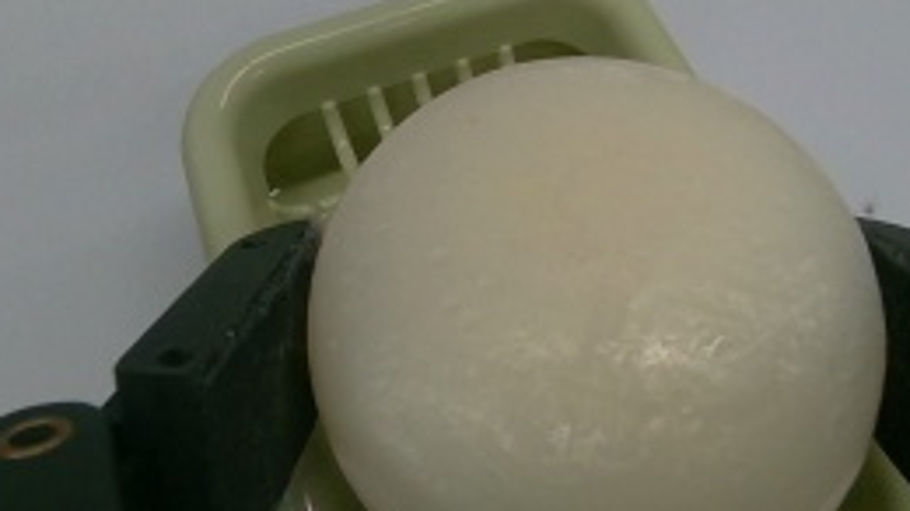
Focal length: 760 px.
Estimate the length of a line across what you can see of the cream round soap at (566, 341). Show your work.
True span ≈ 6.1 cm
Endpoints: (309, 341), (883, 341)
Apparent span = 883 - 309 = 574 px
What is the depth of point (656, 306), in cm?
7.2
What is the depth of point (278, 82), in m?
0.133
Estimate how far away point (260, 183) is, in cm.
13.3
